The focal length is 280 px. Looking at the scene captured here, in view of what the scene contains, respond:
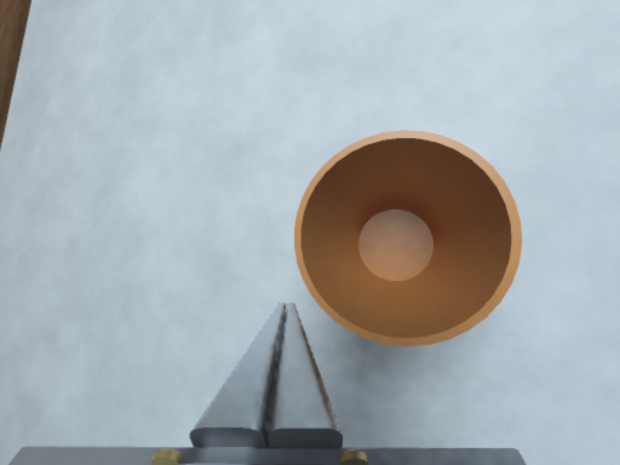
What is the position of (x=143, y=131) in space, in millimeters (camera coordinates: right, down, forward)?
(-171, -104, 283)

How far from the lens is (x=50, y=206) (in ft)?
1.03

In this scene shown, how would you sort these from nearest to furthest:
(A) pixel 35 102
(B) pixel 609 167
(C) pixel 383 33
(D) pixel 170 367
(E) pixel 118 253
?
1. (B) pixel 609 167
2. (C) pixel 383 33
3. (D) pixel 170 367
4. (E) pixel 118 253
5. (A) pixel 35 102

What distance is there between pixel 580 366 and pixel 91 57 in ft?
1.71

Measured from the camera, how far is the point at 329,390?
0.682ft

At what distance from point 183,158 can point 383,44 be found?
20.1 centimetres

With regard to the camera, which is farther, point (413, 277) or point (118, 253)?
point (118, 253)

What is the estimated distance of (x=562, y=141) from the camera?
7.01 inches

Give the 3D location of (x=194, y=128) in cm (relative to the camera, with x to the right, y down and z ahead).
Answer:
(-11.1, -9.9, 26.5)

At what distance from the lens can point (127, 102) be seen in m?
0.29

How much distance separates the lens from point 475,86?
0.20 meters

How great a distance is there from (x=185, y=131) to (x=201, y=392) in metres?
0.24

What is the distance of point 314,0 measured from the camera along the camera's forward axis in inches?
9.39

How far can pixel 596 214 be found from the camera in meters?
0.17

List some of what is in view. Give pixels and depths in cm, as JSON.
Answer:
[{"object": "cup", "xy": [407, 237], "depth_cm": 19.7}]

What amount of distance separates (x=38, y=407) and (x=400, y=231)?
1.353ft

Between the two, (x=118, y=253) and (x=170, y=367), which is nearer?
(x=170, y=367)

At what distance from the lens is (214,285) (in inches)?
9.61
